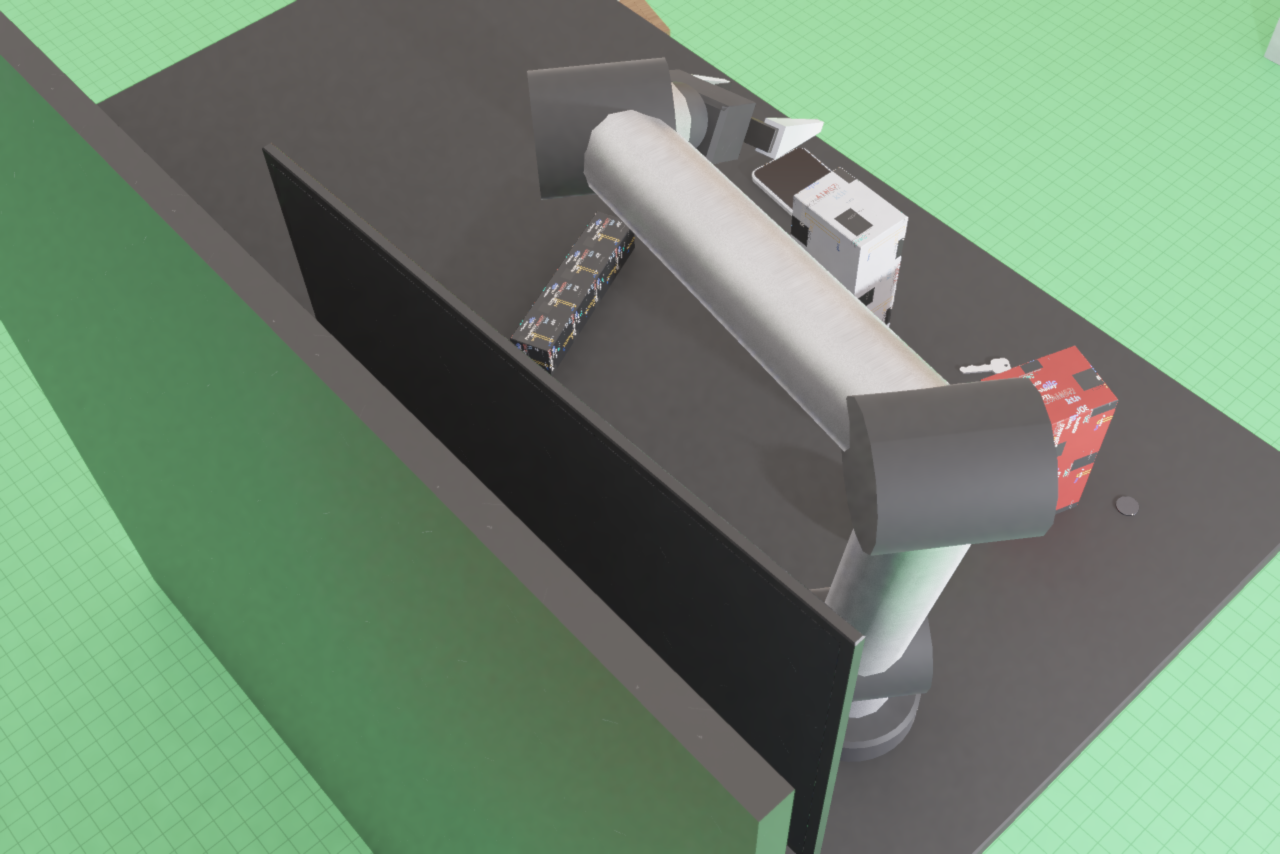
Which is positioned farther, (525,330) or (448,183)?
(448,183)

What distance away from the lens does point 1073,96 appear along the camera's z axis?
3.019m

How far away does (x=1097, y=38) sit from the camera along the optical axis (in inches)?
123.25

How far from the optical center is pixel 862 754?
3.883ft

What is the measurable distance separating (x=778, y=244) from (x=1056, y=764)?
56.0 cm

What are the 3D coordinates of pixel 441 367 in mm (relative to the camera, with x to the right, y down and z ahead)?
(-133, -40, 955)

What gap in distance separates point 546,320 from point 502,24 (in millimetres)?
538

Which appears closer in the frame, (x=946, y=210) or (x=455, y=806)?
(x=455, y=806)

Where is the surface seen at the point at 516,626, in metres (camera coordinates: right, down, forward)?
(-0.059, 0.095, 0.677)

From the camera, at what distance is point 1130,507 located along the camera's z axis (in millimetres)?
1340

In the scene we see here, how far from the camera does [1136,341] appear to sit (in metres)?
2.615

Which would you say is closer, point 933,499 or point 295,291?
point 933,499

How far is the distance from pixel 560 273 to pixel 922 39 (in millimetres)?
1933

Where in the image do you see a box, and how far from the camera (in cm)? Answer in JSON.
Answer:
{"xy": [574, 291], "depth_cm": 147.1}

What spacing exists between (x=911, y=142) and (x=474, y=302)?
65.85 inches

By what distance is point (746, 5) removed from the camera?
323.3cm

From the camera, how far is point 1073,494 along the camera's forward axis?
1321 mm

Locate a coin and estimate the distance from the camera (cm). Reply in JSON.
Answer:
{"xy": [1127, 506], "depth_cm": 134.1}

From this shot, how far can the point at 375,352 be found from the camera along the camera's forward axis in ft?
3.427
